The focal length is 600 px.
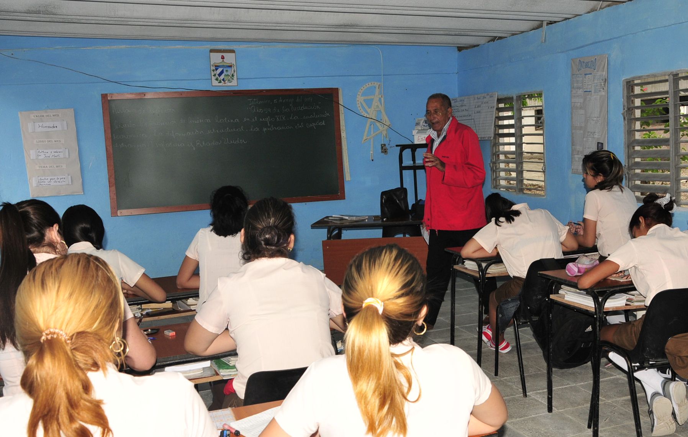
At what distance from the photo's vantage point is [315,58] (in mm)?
6941

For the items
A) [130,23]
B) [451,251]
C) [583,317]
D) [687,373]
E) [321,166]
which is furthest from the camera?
[321,166]

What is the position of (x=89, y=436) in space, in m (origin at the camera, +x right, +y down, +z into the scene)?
(-0.48, 0.41, 1.13)

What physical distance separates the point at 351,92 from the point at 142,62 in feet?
7.67

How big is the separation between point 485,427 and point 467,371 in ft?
0.79

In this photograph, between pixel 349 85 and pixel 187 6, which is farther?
pixel 349 85

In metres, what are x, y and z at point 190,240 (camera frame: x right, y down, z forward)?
(-1.71, 0.25, 6.70)

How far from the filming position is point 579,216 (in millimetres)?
5488

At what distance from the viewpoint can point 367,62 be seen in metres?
7.14

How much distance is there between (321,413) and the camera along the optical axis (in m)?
1.34

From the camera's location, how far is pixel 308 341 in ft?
6.79

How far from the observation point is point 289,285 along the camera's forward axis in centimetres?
210

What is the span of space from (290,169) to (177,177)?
1.27 metres

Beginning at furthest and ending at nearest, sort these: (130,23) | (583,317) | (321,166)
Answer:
(321,166), (130,23), (583,317)

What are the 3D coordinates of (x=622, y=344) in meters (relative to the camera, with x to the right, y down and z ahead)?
(1.36, 0.62, 2.95)

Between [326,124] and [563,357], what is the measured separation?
4238 mm

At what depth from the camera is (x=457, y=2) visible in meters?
4.88

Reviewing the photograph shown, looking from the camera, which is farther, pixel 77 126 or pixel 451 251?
pixel 77 126

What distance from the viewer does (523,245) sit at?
385cm

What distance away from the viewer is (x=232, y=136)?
21.9 feet

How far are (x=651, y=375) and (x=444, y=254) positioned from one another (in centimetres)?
196

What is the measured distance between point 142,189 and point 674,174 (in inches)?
197

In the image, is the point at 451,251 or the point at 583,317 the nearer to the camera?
the point at 583,317
